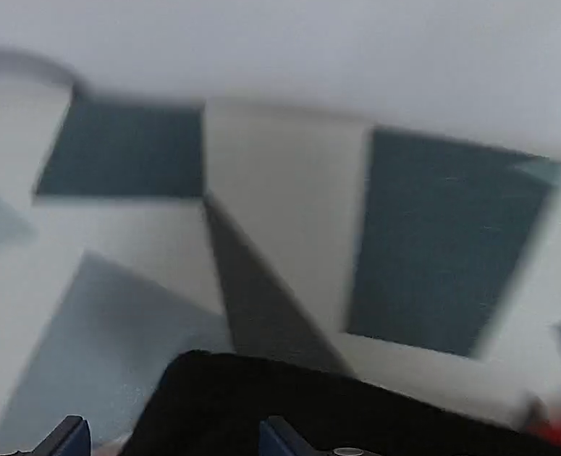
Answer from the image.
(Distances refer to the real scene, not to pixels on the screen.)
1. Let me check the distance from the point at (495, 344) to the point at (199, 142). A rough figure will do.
About 17cm, straight-line.
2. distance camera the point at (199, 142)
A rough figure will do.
It's 27cm away.
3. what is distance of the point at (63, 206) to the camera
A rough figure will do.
The depth is 25cm.
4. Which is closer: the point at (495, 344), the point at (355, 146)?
The point at (495, 344) is closest.
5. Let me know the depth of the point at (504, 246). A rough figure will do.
About 22cm from the camera.
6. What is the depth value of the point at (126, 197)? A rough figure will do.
Roughly 25cm.
